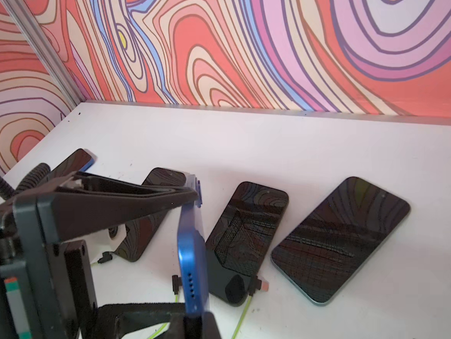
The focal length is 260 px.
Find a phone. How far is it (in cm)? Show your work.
Location: (325, 250)
Endpoints: (294, 283), (381, 188)
Span in pixels = sqrt((381 - 294)**2 + (283 - 188)**2) = 129 px
Physical span ~ 15.1 cm
Distance from the camera = focal length * physical span / span in pixels = 260 * 15.1 / 129 = 30.4 cm
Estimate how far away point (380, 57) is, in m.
0.362
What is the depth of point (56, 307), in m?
0.119
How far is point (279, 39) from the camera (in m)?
0.411
